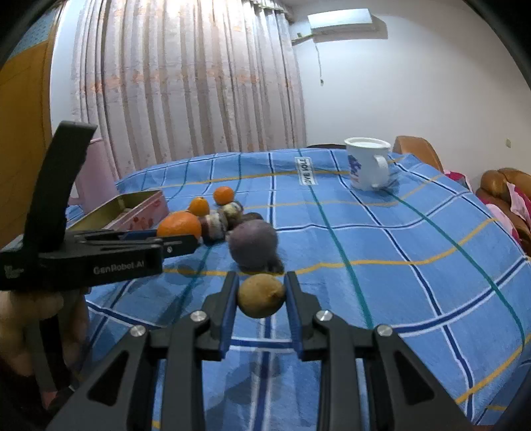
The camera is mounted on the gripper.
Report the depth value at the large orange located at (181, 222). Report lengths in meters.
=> 0.187
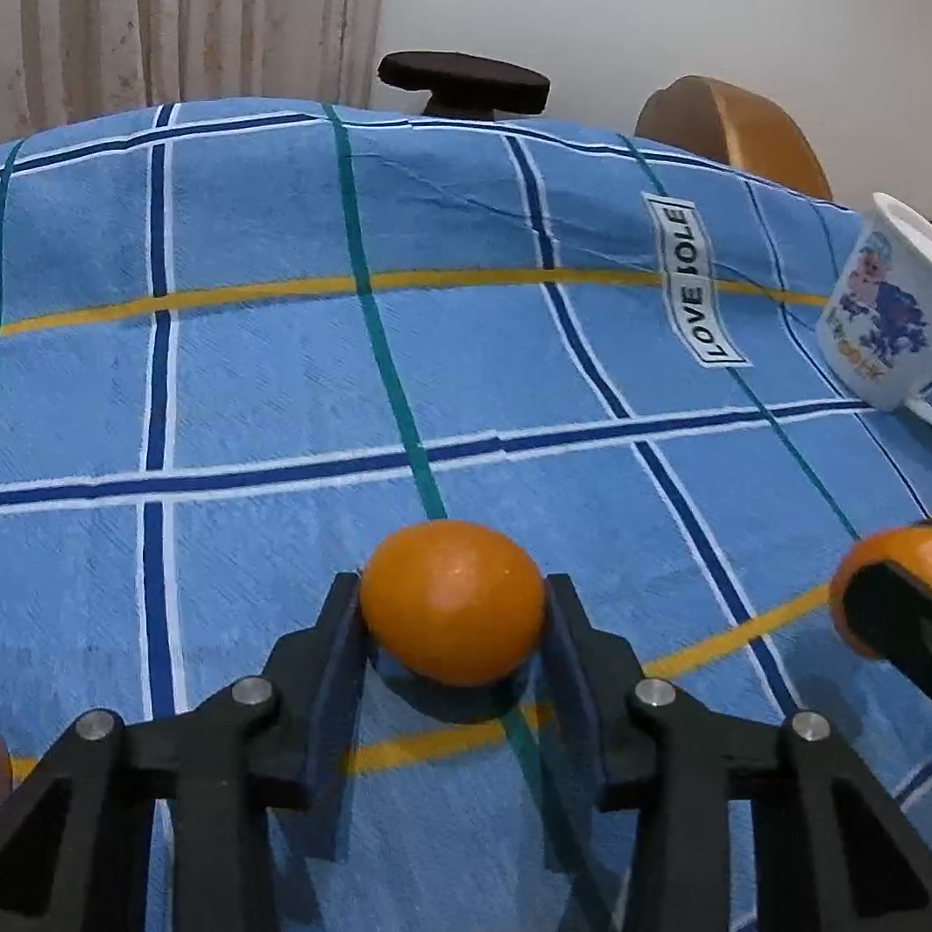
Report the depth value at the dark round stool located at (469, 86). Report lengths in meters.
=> 1.507
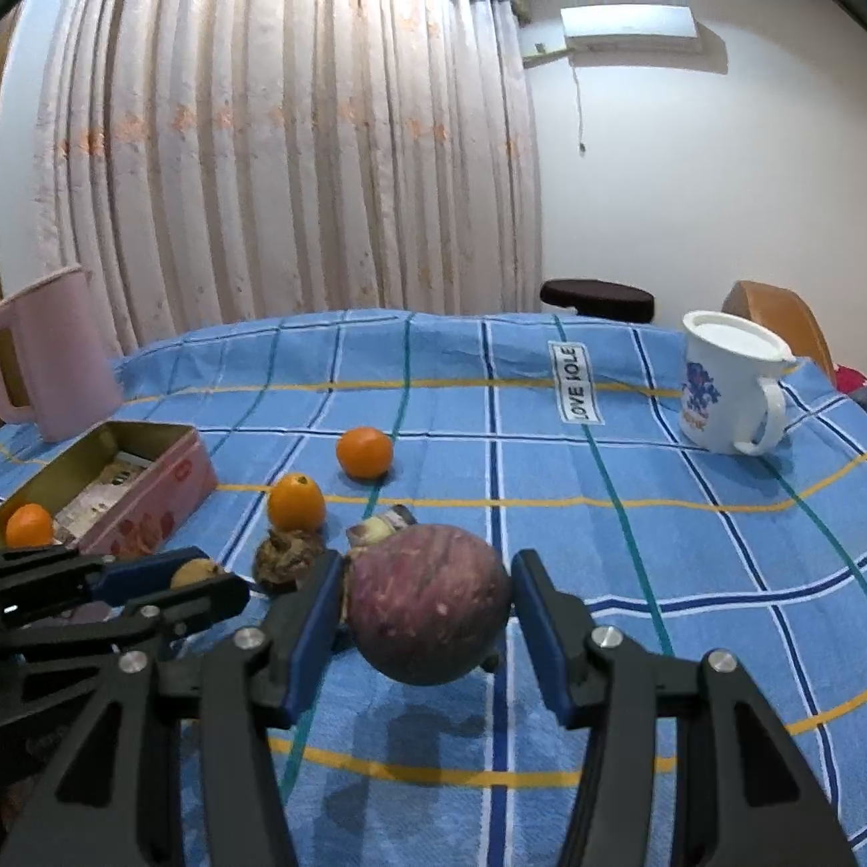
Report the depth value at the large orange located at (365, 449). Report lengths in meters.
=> 0.265
